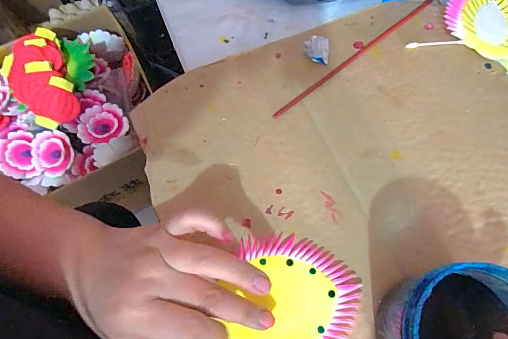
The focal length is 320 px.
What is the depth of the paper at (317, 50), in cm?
35.0
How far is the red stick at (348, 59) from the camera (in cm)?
34.8
